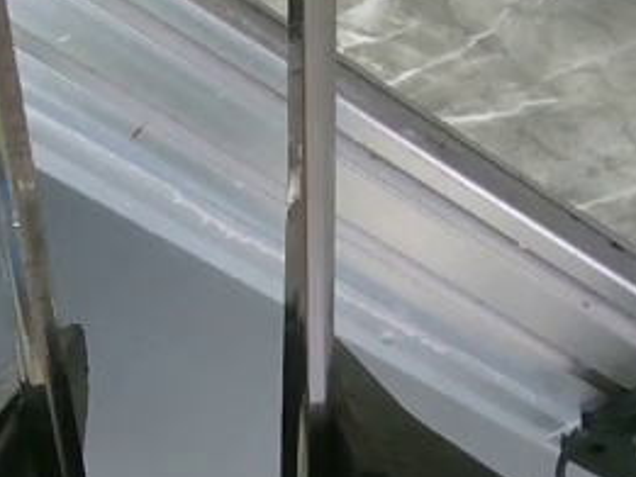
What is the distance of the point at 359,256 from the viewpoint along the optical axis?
33.2 cm

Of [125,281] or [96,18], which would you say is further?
[125,281]

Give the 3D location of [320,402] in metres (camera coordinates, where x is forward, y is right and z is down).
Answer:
(0.111, 0.000, 0.019)

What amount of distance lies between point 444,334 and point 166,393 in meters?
0.125

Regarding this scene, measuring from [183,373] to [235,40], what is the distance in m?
0.168

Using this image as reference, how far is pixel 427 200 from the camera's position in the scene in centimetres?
31.0

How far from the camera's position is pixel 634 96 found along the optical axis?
275 mm

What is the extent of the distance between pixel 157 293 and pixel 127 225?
0.036 metres

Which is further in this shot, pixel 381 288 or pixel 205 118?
pixel 381 288

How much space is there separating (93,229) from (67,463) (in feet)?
0.736

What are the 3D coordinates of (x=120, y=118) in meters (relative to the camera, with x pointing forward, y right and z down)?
(0.299, -0.063, -0.038)

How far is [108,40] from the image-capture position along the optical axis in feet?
0.910

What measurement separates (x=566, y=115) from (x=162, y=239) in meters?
0.142

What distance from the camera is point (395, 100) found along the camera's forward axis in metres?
0.285

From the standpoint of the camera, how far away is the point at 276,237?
12.98 inches

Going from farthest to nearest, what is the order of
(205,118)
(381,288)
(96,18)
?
1. (381,288)
2. (205,118)
3. (96,18)

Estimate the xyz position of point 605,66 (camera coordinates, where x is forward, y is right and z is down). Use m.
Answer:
(0.269, 0.078, -0.047)

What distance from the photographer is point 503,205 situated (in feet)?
1.013

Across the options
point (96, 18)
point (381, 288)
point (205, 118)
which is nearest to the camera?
point (96, 18)

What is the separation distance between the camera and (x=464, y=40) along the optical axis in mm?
267

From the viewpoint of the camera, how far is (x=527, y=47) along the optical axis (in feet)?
0.875

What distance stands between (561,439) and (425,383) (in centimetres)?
6.4
